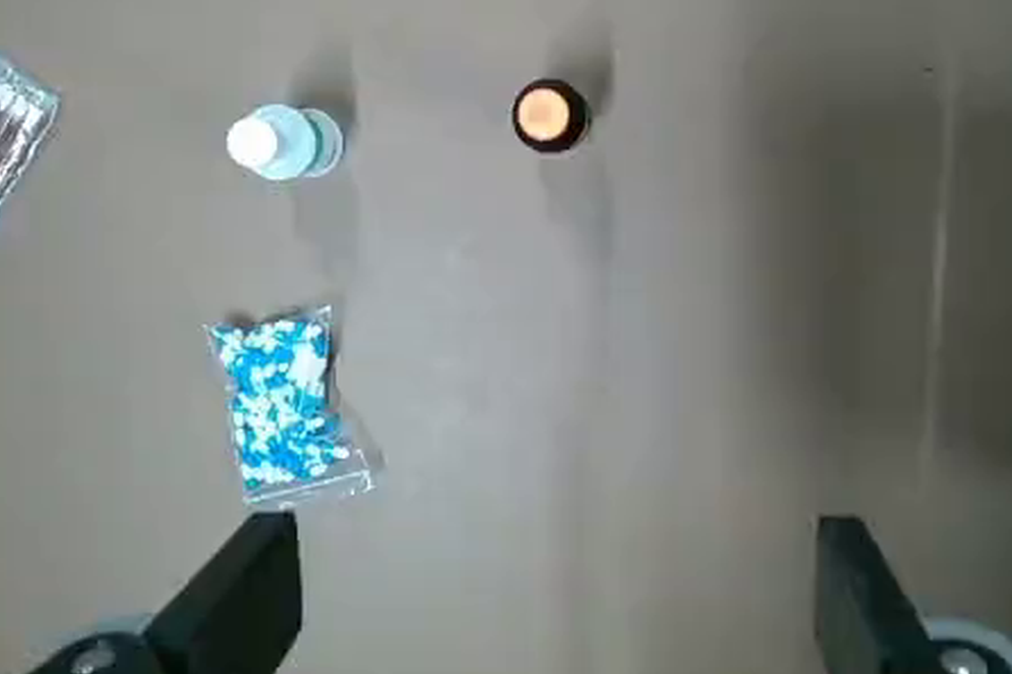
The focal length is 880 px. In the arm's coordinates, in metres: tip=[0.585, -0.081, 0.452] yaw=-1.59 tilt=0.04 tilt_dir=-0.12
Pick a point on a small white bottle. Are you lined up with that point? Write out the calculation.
Small white bottle: pixel (280, 141)
Spot straight below the gripper: (606, 262)
Error right in the image: about -0.191 m
Error up in the image: about 0.082 m
Image right, in the arm's axes = (cos(yaw), sin(yaw)) = (cos(-1.59), sin(-1.59)) = (-0.019, -1.000)
Image up, in the arm's axes = (-sin(yaw), cos(yaw)) = (1.000, -0.019)
Move = error right * image right + error up * image up = -0.191 * (-0.019, -1.000) + 0.082 * (1.000, -0.019) = (0.086, 0.189) m
Target = tip + move = (0.585, -0.081) + (0.086, 0.189) = (0.671, 0.108) m
Distance to move = sqrt(0.086^2 + 0.189^2) = 0.208 m
Lined up (within 0.02 m)? 0.208 >= 0.02, so no
